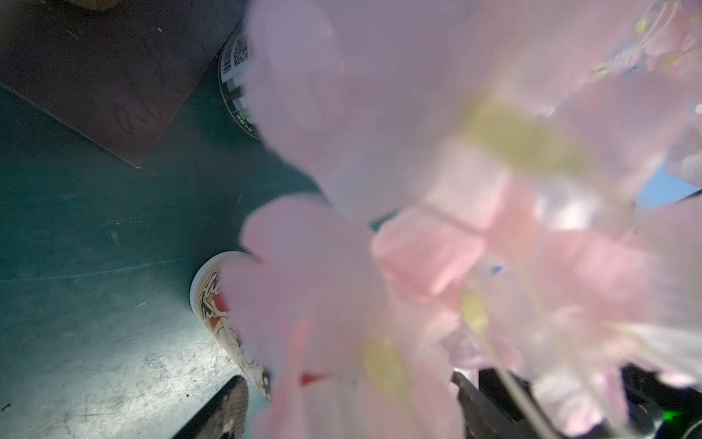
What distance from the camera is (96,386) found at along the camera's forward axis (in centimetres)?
14.7

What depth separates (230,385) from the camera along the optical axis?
0.09 m

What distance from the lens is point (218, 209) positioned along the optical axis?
187mm

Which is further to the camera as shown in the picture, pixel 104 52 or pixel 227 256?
pixel 227 256

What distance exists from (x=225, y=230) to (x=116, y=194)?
0.07m

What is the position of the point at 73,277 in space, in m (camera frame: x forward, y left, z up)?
(0.134, 0.150, -0.021)

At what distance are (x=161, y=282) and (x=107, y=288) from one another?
27mm

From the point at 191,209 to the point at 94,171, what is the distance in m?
0.05

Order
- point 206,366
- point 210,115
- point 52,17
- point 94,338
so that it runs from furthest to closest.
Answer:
point 206,366, point 210,115, point 94,338, point 52,17

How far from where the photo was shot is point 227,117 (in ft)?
0.60

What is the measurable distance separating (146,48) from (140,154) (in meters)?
0.06

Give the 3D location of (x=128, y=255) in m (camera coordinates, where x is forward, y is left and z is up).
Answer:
(0.151, 0.134, -0.012)

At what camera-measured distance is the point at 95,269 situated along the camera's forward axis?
0.460 feet

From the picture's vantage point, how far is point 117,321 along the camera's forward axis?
0.496 feet

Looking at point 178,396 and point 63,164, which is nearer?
point 63,164

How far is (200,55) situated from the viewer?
0.16 metres

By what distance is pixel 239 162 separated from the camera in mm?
195
